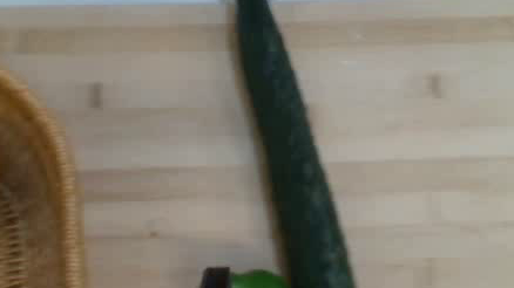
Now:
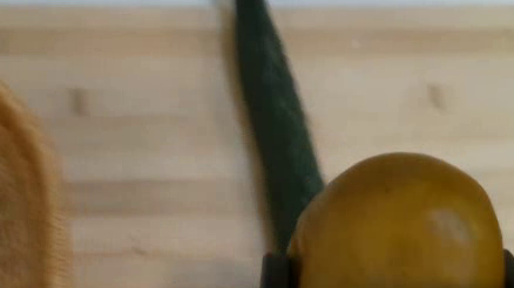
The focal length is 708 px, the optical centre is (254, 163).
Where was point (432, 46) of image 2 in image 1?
[432, 36]
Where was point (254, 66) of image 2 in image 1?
[258, 60]
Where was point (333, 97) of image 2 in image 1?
[336, 88]
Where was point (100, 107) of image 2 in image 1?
[117, 100]
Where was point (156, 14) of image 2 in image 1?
[170, 12]
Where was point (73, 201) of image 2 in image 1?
[92, 188]
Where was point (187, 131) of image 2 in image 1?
[197, 122]
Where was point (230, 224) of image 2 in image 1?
[236, 207]
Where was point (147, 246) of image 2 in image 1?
[159, 228]
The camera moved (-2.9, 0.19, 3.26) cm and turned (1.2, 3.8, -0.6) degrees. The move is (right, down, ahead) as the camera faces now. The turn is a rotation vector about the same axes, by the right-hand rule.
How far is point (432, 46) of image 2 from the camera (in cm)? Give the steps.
In image 1: (432, 36)
Lens distortion: small
Corrected for the turn = (432, 36) rotated by (-1.2, -3.8, 0.6) degrees = (384, 55)
Disparity in x = 384 - 432 = -48 px
Pixels from centre = 384 - 254 = 130 px
Depth = (focal length × move right - pixels from centre × move ahead) / disparity = (708 × (-2.9) - 130 × 3.26) / (-48) = (-2053.2 - 423.8) / (-48) = -2477 / (-48) = 51.6 cm
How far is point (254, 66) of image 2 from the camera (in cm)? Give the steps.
In image 1: (258, 60)
Lens distortion: small
Corrected for the turn = (258, 60) rotated by (-1.2, -3.8, 0.6) degrees = (212, 75)
Disparity in x = 212 - 254 = -42 px
Pixels from centre = 212 - 254 = -42 px
Depth = (focal length × move right - pixels from centre × move ahead) / disparity = (708 × (-2.9) - (-42) × 3.26) / (-42) = (-2053.2 - (-136.92)) / (-42) = -1916.28 / (-42) = 45.6 cm
